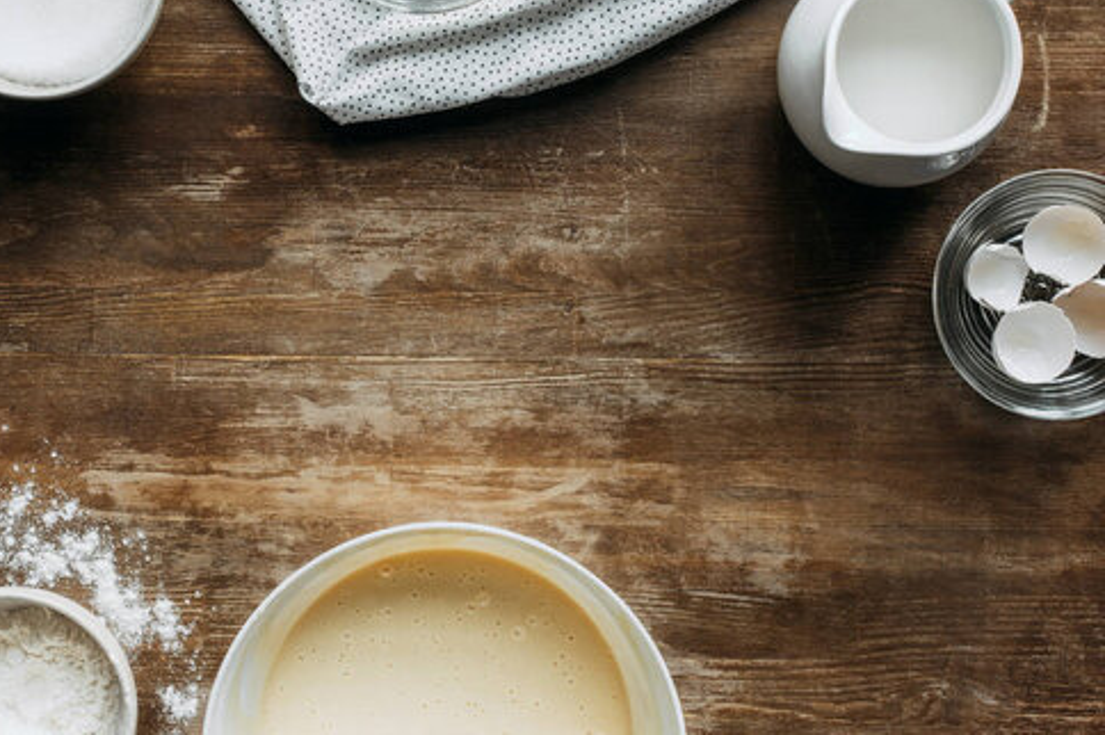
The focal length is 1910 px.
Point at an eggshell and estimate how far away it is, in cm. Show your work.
Position in the image: (1035, 343)
Endpoints: (996, 357), (1074, 329)
Apparent size = √((1074 - 996)² + (357 - 329)²) = 83 px
Real size ≈ 4.0 cm
Distance = focal length × real size / apparent size = 1910 × 4.0 / 83 = 92.0 cm
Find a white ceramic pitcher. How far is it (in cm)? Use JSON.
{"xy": [912, 58], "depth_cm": 90.2}
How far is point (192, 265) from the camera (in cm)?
95.5
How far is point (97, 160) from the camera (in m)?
0.957
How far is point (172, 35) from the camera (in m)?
0.955
